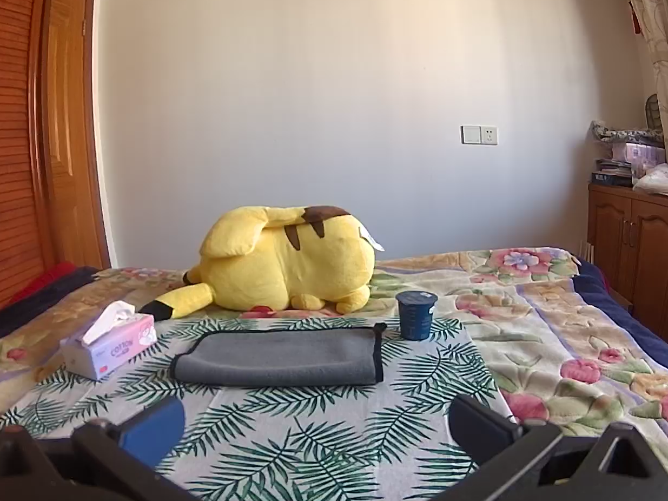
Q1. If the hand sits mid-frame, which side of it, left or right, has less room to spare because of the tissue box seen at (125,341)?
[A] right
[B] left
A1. [B] left

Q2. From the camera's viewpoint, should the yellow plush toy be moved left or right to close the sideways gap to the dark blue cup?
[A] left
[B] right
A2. [B] right

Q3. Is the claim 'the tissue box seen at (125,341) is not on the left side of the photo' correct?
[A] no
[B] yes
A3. [A] no

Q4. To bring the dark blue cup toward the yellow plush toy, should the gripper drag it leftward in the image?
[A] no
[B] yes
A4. [B] yes

